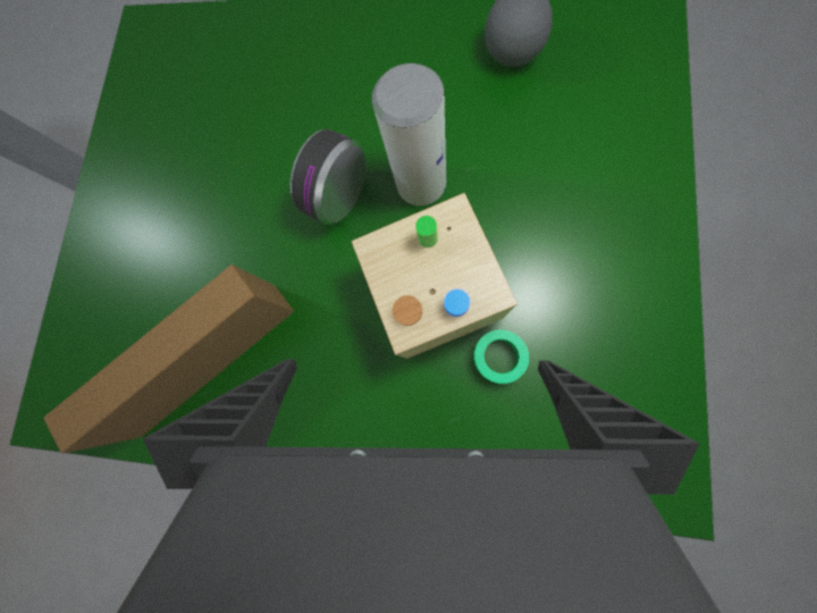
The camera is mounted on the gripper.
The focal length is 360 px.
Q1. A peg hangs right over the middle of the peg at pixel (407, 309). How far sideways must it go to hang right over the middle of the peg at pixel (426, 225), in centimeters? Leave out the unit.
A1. 6.3

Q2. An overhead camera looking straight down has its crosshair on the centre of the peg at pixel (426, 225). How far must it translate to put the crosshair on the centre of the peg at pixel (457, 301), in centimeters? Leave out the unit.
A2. 6.0

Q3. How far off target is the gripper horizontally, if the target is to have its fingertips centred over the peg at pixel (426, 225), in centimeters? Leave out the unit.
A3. 10.5

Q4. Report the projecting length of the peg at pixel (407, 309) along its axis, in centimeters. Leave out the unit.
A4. 0.6

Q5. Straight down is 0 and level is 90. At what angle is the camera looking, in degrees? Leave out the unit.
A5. 12

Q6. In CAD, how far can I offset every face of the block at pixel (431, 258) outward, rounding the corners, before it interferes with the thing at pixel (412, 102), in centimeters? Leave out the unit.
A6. 3.9

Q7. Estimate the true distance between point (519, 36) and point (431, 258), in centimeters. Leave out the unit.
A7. 24.9

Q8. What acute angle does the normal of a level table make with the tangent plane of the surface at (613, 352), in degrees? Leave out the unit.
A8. 90

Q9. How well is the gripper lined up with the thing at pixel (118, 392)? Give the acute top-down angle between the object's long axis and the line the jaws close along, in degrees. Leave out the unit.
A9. 40

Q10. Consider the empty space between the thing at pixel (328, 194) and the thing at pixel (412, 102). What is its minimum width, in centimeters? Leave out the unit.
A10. 2.9

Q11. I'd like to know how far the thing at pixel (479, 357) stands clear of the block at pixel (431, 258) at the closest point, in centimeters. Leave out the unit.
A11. 0.8

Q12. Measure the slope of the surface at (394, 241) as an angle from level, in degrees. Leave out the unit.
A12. 0

